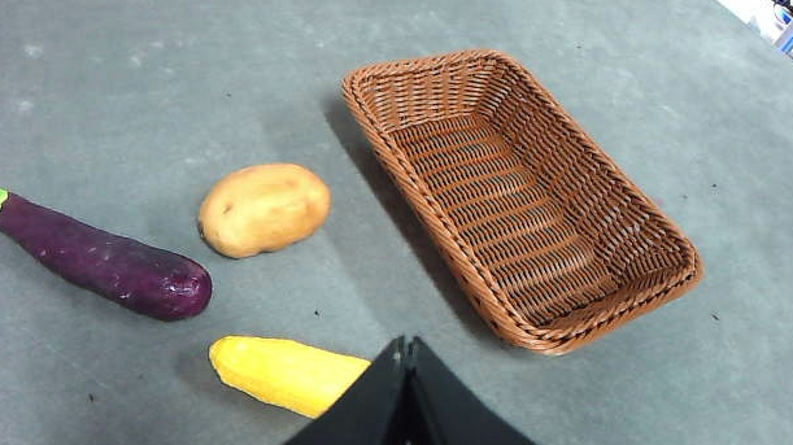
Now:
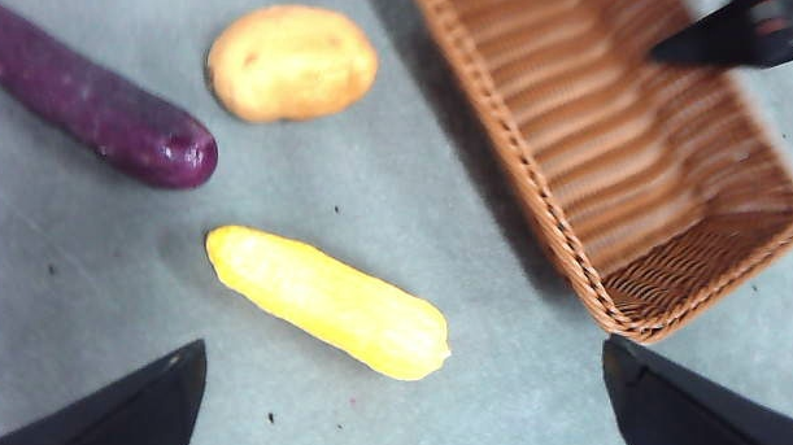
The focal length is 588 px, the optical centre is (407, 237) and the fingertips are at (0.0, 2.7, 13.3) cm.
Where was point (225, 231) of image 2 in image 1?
[222, 341]
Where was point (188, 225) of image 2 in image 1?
[196, 345]
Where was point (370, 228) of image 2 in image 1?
[347, 323]
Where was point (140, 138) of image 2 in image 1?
[150, 281]
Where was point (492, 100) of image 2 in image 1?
[428, 198]
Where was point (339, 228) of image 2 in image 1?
[320, 328]
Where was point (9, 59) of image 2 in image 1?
[49, 243]
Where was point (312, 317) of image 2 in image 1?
[299, 396]
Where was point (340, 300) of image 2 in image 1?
[320, 377]
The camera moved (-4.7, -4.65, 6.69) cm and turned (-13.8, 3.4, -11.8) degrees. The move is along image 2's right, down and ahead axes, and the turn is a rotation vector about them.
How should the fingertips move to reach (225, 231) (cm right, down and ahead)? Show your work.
Same point in image 1: (222, 341)
Lens distortion: small
Without the rotation = (222, 341) rotated by (13.8, -3.4, 11.8) degrees = (181, 156)
Shift in y = 156 - 231 = -75 px
Pixels from centre = 156 - 237 = -81 px
Depth = (focal length * move down - pixels from centre * move ahead) / shift = (588 * (-4.65) - (-81) * 6.69) / (-75) = (-2734.2 - (-541.89)) / (-75) = -2192.31 / (-75) = 29.2 cm
Right of the camera = (x - centre x) * depth / focal length = (225 - 407) * 29.2 / 588 = -9.0 cm
Down from the camera = (y - centre y) * depth / focal length = (231 - 237) * 29.2 / 588 = -0.3 cm
Offset = (right, down, depth) - fingertips = (-9.0, -0.3, 29.2) - (0.0, 2.7, 13.3) = (-9.0, -3.0, 15.9) cm
Between the fingers? no
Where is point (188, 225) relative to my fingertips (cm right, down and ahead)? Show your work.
Same point in image 1: (196, 345)
Lens distortion: small
Without the rotation = (196, 345) rotated by (13.8, -3.4, 11.8) degrees = (154, 154)
Shift in y = 154 - 225 = -71 px
Pixels from centre = 154 - 237 = -83 px
Depth = (focal length * move down - pixels from centre * move ahead) / shift = (588 * (-4.65) - (-83) * 6.69) / (-71) = (-2734.2 - (-555.27)) / (-71) = -2178.93 / (-71) = 30.7 cm
Right of the camera = (x - centre x) * depth / focal length = (188 - 407) * 30.7 / 588 = -11.4 cm
Down from the camera = (y - centre y) * depth / focal length = (225 - 237) * 30.7 / 588 = -0.6 cm
Offset = (right, down, depth) - fingertips = (-11.4, -0.6, 30.7) - (0.0, 2.7, 13.3) = (-11.4, -3.3, 17.4) cm
Between the fingers? no
